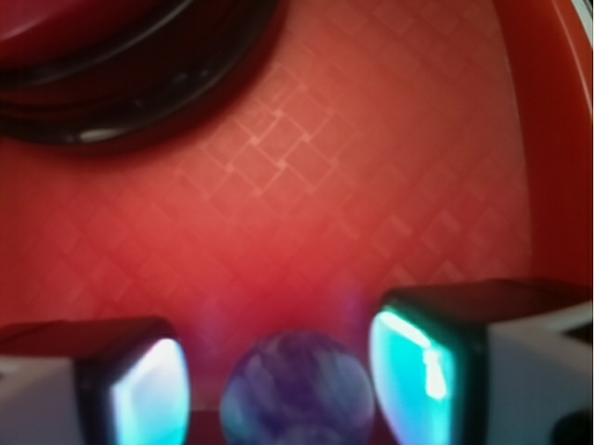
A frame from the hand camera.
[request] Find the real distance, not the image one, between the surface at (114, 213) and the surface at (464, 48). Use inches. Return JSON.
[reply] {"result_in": 4.0}
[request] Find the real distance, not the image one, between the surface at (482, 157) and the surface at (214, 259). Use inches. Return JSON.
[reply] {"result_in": 2.9}
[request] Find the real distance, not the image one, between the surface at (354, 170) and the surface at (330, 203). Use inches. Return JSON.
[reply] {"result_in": 0.4}
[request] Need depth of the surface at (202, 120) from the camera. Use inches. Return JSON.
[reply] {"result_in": 3.0}
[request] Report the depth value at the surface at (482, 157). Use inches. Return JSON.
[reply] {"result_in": 3.1}
